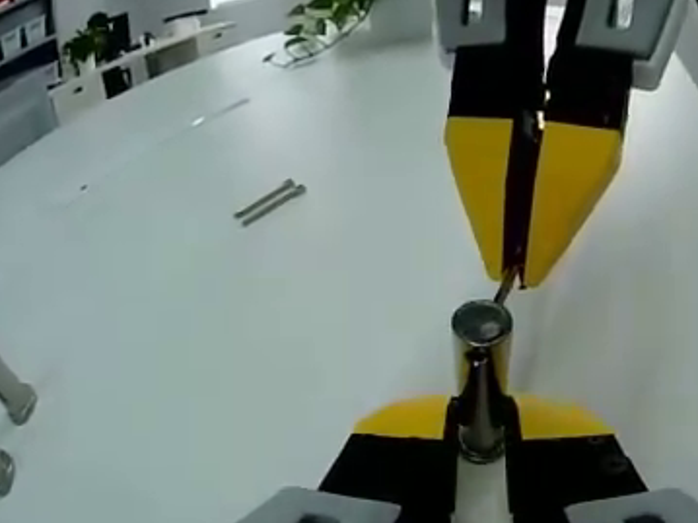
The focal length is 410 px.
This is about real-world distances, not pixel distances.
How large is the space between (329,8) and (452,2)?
665 millimetres

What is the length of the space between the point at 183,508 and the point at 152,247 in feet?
0.591

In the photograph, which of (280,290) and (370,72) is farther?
(370,72)

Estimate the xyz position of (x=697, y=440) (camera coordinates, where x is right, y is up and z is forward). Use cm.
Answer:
(11.2, -6.9, 9.5)

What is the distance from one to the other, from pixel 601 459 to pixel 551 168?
0.236ft

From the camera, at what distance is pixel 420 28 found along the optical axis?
2.380ft

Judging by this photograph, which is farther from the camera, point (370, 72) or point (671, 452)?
point (370, 72)

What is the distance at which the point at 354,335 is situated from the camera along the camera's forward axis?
174 millimetres

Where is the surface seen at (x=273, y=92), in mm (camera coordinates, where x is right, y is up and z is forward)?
(-114, 222, 525)

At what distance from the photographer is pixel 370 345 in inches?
6.62

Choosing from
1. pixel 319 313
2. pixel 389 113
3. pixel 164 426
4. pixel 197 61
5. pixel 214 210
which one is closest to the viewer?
pixel 164 426

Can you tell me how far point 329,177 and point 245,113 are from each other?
232mm

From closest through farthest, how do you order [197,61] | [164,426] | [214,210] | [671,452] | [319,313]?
1. [671,452]
2. [164,426]
3. [319,313]
4. [214,210]
5. [197,61]

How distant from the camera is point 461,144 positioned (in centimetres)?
10.9

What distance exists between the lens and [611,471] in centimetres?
6.3

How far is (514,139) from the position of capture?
0.324 ft

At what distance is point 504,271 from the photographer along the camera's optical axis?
0.108 metres

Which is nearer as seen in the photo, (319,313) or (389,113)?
(319,313)

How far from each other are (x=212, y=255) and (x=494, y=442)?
18.8cm

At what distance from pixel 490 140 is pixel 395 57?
23.21 inches

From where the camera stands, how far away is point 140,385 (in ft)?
0.557

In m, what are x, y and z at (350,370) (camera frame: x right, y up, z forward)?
(-0.001, -0.043, 0.160)

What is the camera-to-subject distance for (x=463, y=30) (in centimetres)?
10.5
